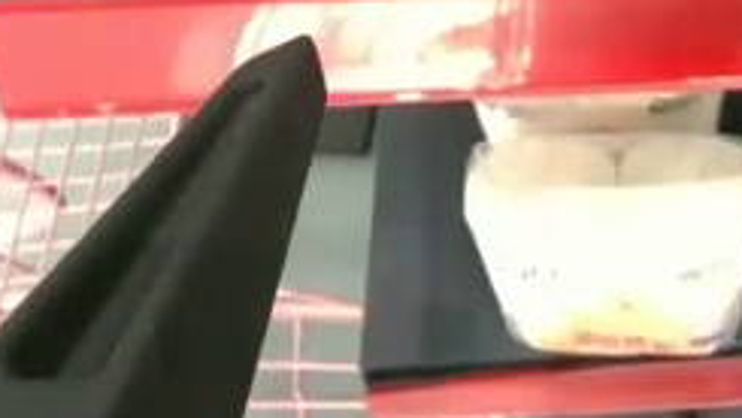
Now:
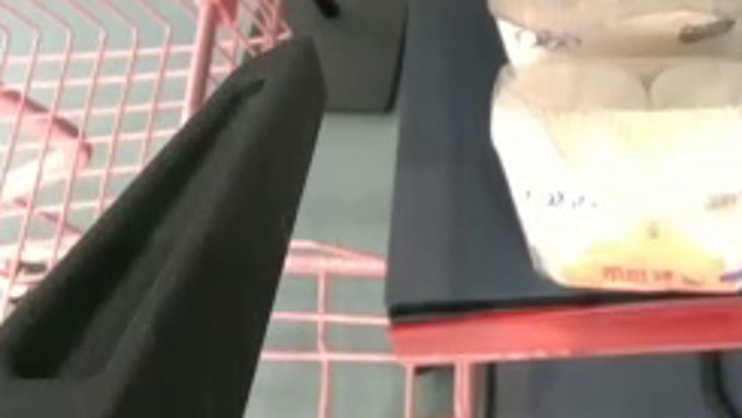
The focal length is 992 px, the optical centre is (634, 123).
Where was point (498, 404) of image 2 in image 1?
out of view
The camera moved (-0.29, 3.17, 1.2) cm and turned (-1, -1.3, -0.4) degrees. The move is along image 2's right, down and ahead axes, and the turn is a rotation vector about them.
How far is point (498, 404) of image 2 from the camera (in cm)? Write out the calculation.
In image 1: out of view, so can't triangulate
Depth ≈ 103.1 cm
